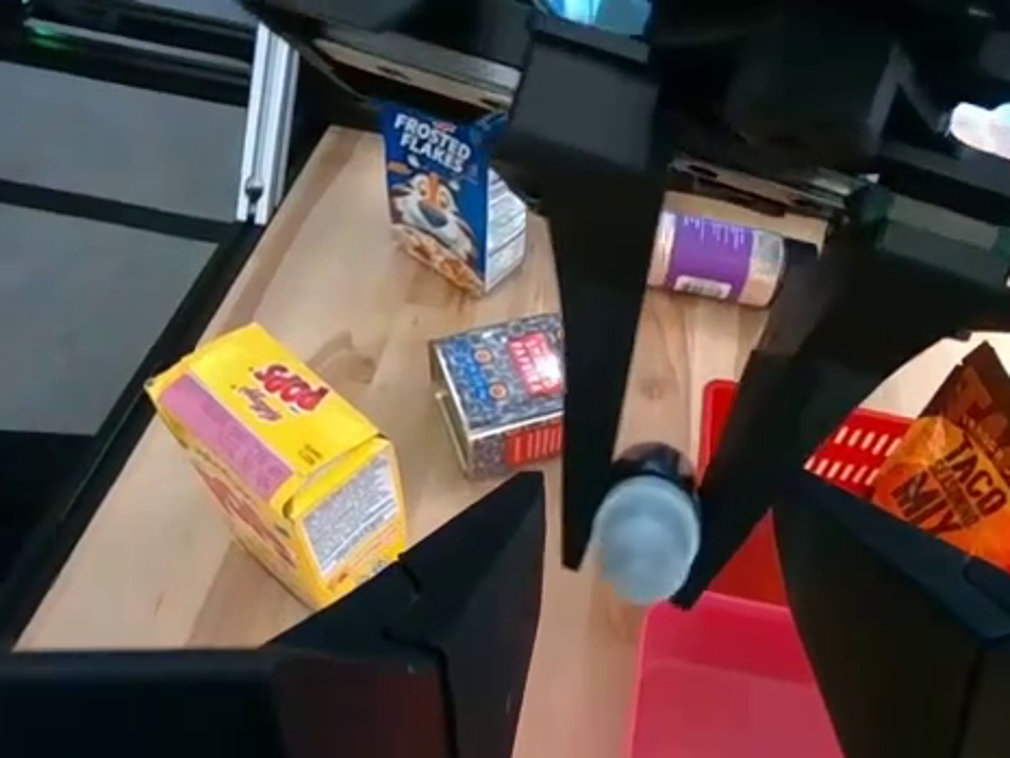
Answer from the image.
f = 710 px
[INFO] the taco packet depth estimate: 30.5 centimeters
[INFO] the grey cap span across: 1.8 centimeters
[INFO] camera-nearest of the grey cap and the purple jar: The grey cap
